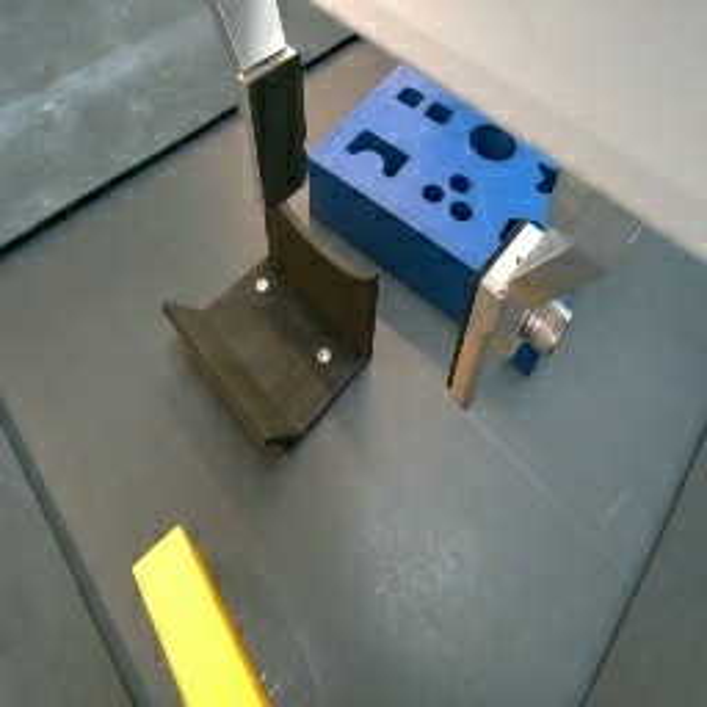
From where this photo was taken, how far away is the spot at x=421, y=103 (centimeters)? 41.7
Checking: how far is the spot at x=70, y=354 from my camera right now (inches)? 13.4
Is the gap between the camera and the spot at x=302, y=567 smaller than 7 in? No
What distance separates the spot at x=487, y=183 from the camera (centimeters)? 36.4
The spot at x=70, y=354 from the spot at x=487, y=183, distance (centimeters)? 35.7
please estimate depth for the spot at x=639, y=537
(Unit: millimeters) 285
